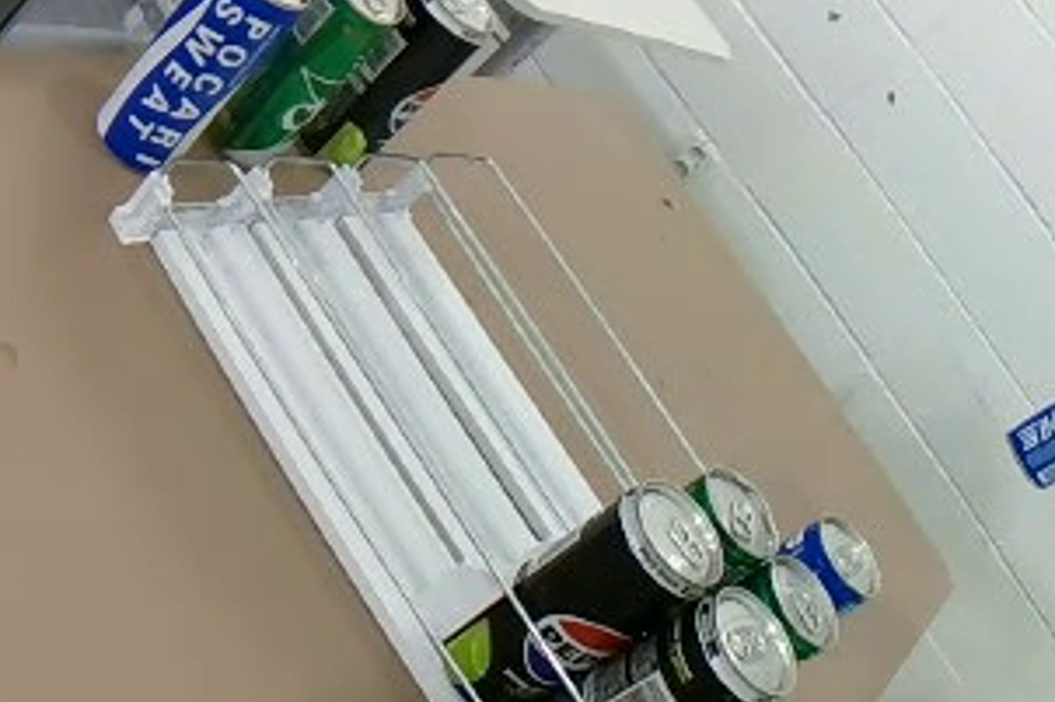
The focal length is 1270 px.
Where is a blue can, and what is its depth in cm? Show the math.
Position in the image: (833, 550)
Endpoints: (807, 525), (869, 596)
Span in pixels = sqrt((869 - 807)^2 + (596 - 525)^2) = 94 px
Real span ≈ 5.1 cm
Depth = focal length * real span / span in pixels = 1270 * 5.1 / 94 = 68.9 cm
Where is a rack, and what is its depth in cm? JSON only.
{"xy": [396, 417], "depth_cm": 67.2}
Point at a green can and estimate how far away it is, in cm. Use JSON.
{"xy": [351, 19], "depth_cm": 63.1}
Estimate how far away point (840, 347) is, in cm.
220.9
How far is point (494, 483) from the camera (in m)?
0.704
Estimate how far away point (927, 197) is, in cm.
209.4
